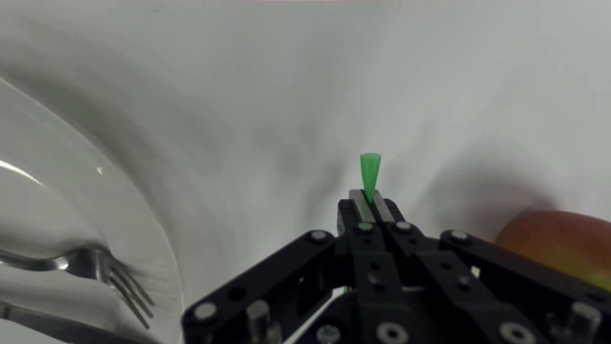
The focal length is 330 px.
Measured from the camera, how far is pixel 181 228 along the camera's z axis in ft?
0.627

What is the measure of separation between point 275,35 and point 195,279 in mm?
151

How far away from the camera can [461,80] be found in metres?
0.168

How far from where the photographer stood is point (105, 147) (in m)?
0.171

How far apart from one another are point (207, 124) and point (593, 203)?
9.10 inches

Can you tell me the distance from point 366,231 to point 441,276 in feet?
0.111

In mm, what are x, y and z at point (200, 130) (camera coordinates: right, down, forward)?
(-52, -22, 171)

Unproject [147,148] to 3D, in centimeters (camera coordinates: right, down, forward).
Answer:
(-8.1, -1.2, 17.3)

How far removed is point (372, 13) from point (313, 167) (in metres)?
0.082

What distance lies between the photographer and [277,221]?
193 mm

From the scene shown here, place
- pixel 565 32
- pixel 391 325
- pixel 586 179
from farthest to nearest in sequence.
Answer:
pixel 586 179 > pixel 565 32 > pixel 391 325

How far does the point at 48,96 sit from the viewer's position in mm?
161

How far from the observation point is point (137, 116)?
167mm

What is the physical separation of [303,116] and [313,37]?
3.8cm

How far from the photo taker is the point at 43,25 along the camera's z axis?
0.150 m

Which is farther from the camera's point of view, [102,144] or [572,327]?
[102,144]

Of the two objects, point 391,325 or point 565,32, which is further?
point 565,32

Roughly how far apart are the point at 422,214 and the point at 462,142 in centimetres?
4.7

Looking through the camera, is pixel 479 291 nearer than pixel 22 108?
Yes

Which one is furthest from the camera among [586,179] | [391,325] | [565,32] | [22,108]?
[586,179]

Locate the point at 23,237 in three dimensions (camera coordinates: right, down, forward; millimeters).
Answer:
(-147, 35, 174)

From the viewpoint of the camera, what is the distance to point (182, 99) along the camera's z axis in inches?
6.48

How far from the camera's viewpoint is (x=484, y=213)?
0.646 feet
